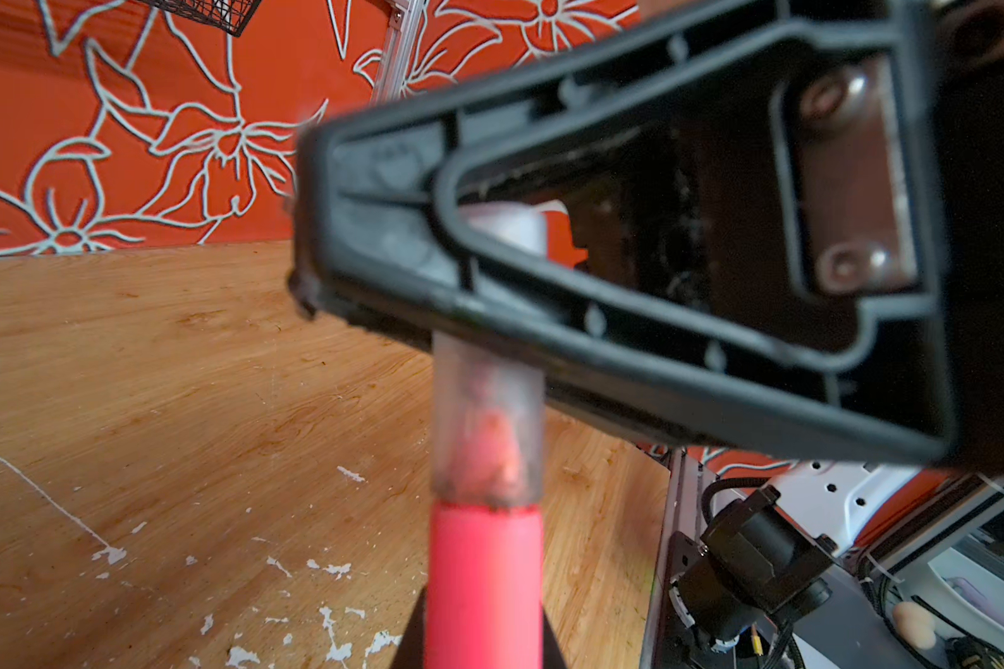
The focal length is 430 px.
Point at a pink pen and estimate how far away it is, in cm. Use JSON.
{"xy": [485, 541], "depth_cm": 5.2}
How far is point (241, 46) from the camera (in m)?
0.557
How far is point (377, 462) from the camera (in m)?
0.425
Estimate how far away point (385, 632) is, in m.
0.305
